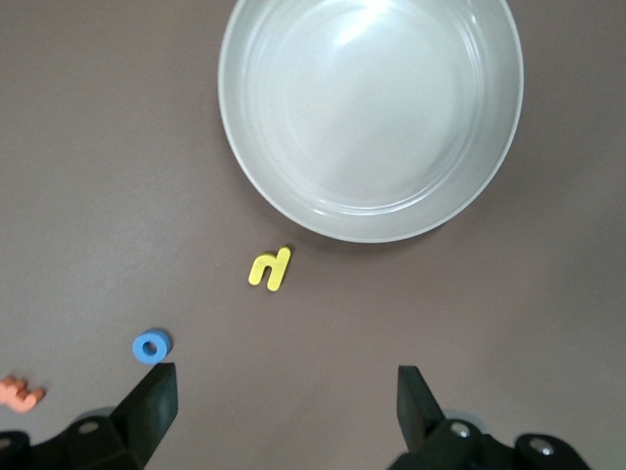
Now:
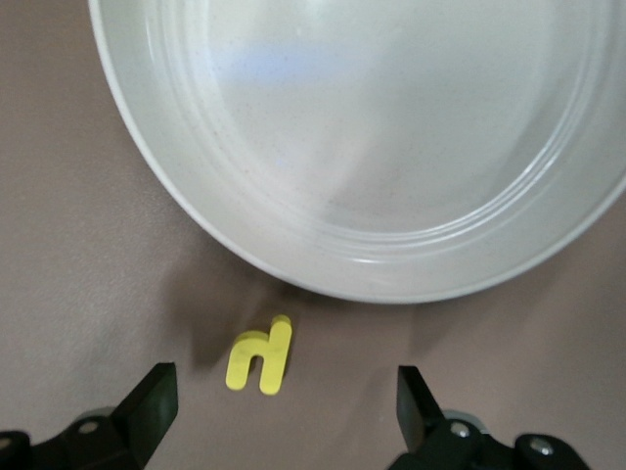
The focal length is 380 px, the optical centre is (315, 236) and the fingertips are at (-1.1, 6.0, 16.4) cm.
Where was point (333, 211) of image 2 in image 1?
[322, 190]
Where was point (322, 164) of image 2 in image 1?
[319, 162]
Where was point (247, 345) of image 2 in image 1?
[263, 258]
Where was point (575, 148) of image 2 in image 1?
[468, 160]
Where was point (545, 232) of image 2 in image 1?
[454, 202]
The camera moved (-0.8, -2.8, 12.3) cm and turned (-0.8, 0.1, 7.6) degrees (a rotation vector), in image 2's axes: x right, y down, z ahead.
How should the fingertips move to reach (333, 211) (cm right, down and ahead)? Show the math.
Same point in image 1: (322, 190)
Lens distortion: small
Without the rotation = (322, 190) rotated by (0.8, -0.1, -7.6) degrees = (315, 184)
Disparity in y = 184 - 211 = -27 px
Pixels from centre = 184 - 236 = -52 px
Depth = (focal length * move down - pixels from centre * move ahead) / disparity = (380 * (-2.8) - (-52) * 12.3) / (-27) = (-1064 - (-639.6)) / (-27) = -424.4 / (-27) = 15.7 cm
Right of the camera = (x - centre x) * depth / focal length = (333 - 315) * 15.7 / 380 = 0.7 cm
Down from the camera = (y - centre y) * depth / focal length = (211 - 236) * 15.7 / 380 = -1.0 cm
From the fingertips = (right, down, depth) - fingertips = (0.7, -1.0, 15.7) - (-1.1, 6.0, 16.4) = (1.8, -7.0, -0.7) cm
Between the fingers? no
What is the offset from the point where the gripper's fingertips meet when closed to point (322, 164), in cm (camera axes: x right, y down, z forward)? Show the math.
Same point in image 1: (319, 162)
Lens distortion: small
Without the rotation = (319, 162) rotated by (0.8, -0.1, -7.6) degrees = (308, 157)
Disparity in x = 308 - 322 = -14 px
Pixels from centre = 308 - 315 = -7 px
Depth = (focal length * move right - pixels from centre * move ahead) / disparity = (380 * (-0.8) - (-7) * 12.3) / (-14) = (-304 - (-86.1)) / (-14) = -217.9 / (-14) = 15.6 cm
Right of the camera = (x - centre x) * depth / focal length = (322 - 315) * 15.6 / 380 = 0.3 cm
Down from the camera = (y - centre y) * depth / focal length = (164 - 236) * 15.6 / 380 = -3.0 cm
From the fingertips = (right, down, depth) - fingertips = (0.3, -3.0, 15.6) - (-1.1, 6.0, 16.4) = (1.4, -9.0, -0.8) cm
Between the fingers? no
